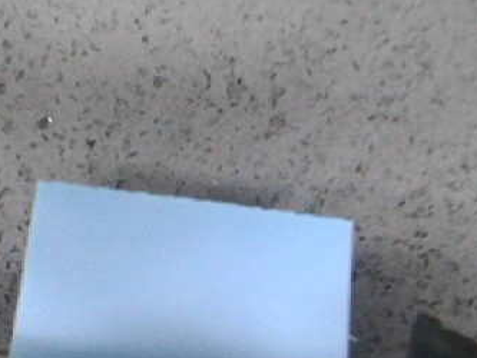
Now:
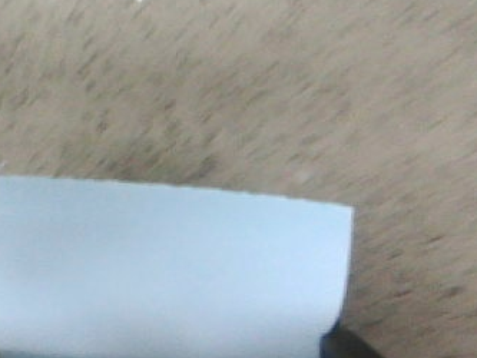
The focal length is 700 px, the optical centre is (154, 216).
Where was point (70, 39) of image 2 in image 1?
out of view
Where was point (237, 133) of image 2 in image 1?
[308, 88]
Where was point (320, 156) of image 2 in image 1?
[400, 115]
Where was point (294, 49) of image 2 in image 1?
out of view
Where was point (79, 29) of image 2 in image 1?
out of view
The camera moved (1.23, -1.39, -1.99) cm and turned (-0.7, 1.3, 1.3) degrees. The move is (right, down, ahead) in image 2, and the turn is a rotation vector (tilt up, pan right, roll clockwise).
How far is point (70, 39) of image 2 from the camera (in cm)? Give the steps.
Match in image 1: out of view, so can't triangulate
Estimated depth ≈ 22.3 cm
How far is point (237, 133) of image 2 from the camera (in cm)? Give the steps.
Match in image 1: (308, 88)
Lens distortion: small
Corrected for the turn = (308, 88) rotated by (0.7, -1.3, -1.3) degrees = (289, 76)
Disparity in y = 76 - 133 = -57 px
Pixels from centre = 76 - 216 = -140 px
Depth = (focal length * move down - pixels from centre * move ahead) / disparity = (700 * (-1.39) - (-140) * (-1.99)) / (-57) = (-973 - 278.6) / (-57) = -1251.6 / (-57) = 22.0 cm
